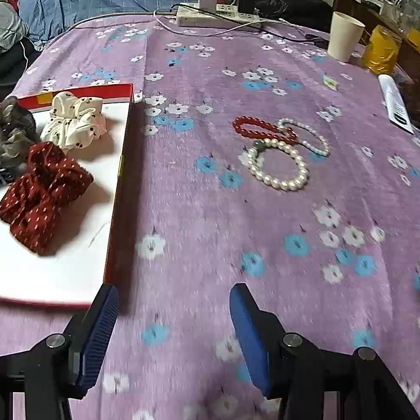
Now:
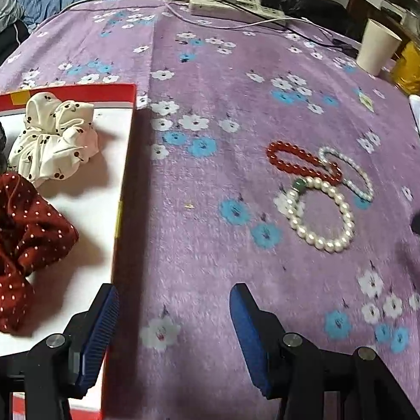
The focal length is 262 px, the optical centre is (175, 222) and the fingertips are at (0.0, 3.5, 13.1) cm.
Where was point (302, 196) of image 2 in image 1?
[261, 153]
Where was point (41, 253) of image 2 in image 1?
[66, 190]
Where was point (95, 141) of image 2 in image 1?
[104, 124]
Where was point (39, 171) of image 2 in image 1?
[65, 142]
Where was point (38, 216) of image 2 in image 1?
[66, 166]
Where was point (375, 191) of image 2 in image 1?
[331, 149]
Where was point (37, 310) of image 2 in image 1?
[60, 237]
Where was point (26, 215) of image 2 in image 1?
[57, 165]
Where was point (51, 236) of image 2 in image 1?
[74, 177]
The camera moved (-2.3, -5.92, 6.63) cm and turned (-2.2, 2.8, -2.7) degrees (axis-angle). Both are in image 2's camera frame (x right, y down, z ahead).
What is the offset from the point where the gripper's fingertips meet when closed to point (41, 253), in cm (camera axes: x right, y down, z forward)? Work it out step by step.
In image 1: (66, 190)
Lens distortion: too large to triangulate
Estimated depth ≈ 13.9 cm
Right of the camera ≈ -7.9 cm
Down from the camera ≈ 1.8 cm
Offset = (right, down, depth) − fingertips = (-7.9, 1.8, 13.9) − (0.0, 3.5, 13.1) = (-7.9, -1.7, 0.8) cm
Between the fingers? no
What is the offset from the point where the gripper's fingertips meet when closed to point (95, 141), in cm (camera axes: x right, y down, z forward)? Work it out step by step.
In image 1: (104, 124)
Lens distortion: too large to triangulate
Estimated depth ≈ 20.1 cm
Right of the camera ≈ -6.5 cm
Down from the camera ≈ -6.6 cm
Offset = (right, down, depth) − fingertips = (-6.5, -6.6, 20.1) − (0.0, 3.5, 13.1) = (-6.5, -10.1, 7.0) cm
Between the fingers? no
